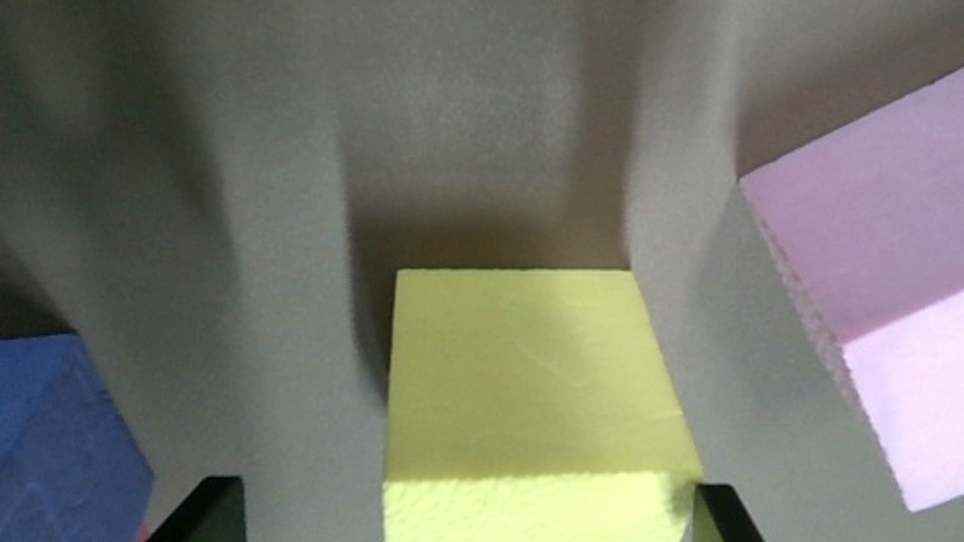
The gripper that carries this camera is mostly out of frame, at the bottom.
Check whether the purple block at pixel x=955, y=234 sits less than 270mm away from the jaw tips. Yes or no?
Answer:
Yes
